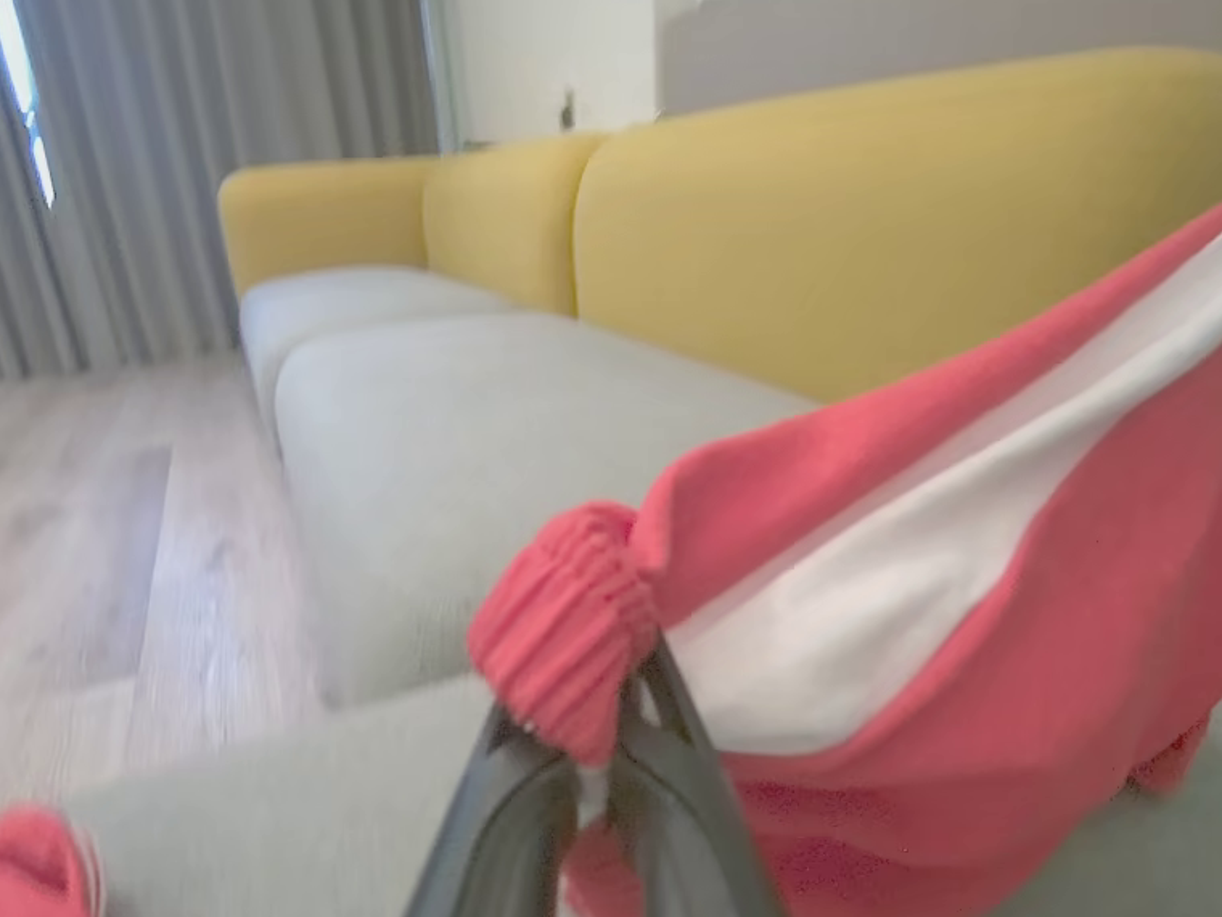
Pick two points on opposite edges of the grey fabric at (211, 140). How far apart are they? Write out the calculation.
True span ≈ 142.0 cm
Edges: (52, 159), (431, 115)
Apparent span = √((431 − 52)² + (159 − 115)²) = 382 px
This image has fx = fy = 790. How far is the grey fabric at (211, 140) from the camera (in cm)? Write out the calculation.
Depth = focal length × true span ÷ apparent span = 790 × 142.0 ÷ 382 = 293.7 cm
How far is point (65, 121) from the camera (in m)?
2.742
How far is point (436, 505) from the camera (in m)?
0.649
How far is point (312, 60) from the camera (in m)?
2.981
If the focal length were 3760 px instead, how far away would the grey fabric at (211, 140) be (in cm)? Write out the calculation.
Depth = focal length × true span ÷ apparent span = 3760 × 142.0 ÷ 382 = 1397.7 cm
